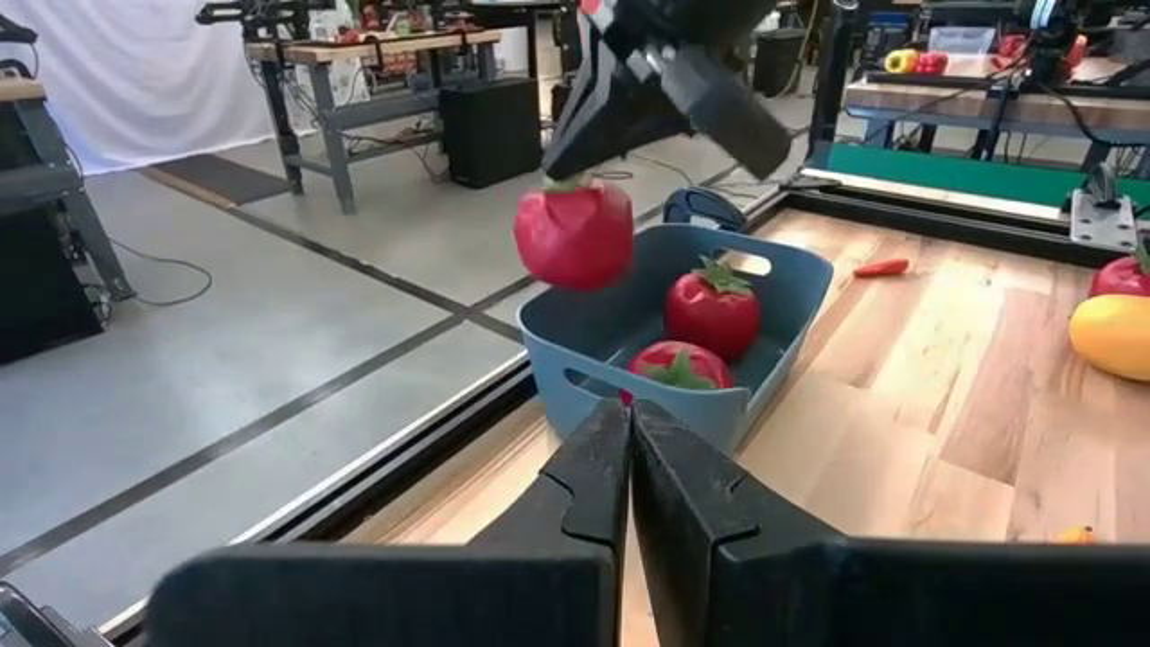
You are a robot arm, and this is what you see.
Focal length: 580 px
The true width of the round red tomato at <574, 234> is 6.7 centimeters.
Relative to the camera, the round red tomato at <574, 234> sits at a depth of 31.2 centimeters.
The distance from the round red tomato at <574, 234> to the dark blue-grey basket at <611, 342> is 14.7 centimeters.
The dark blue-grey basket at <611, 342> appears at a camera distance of 44.3 centimeters.
